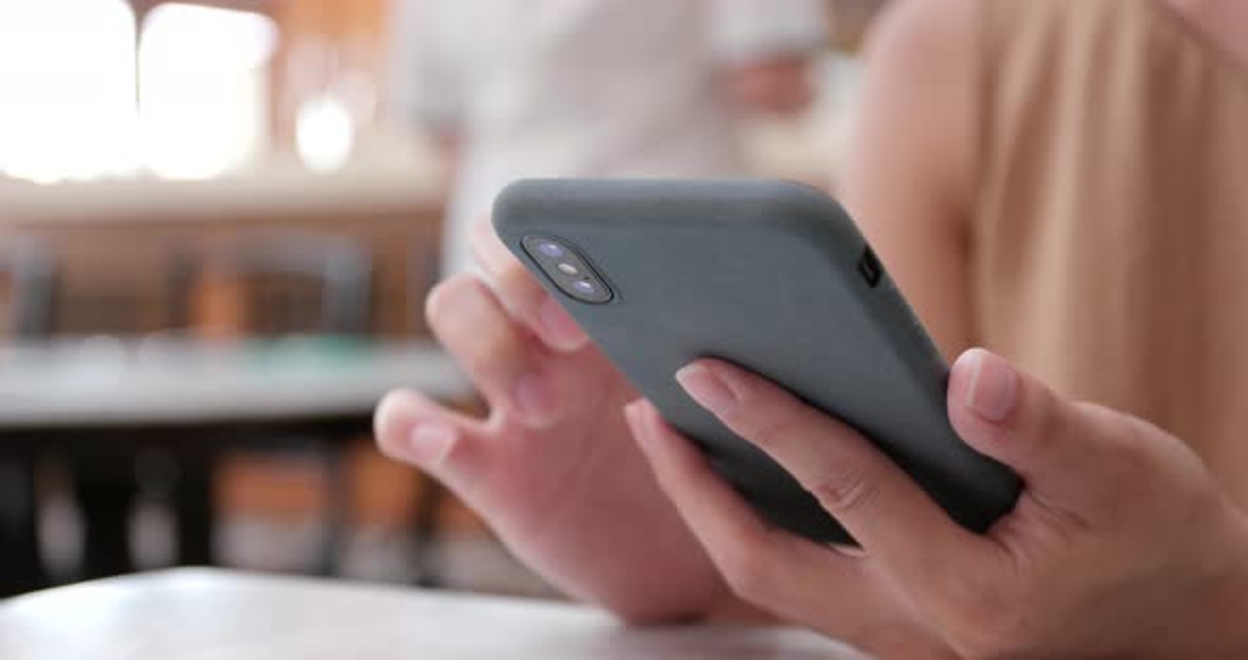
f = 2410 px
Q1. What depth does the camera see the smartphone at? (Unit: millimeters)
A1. roughly 504 mm

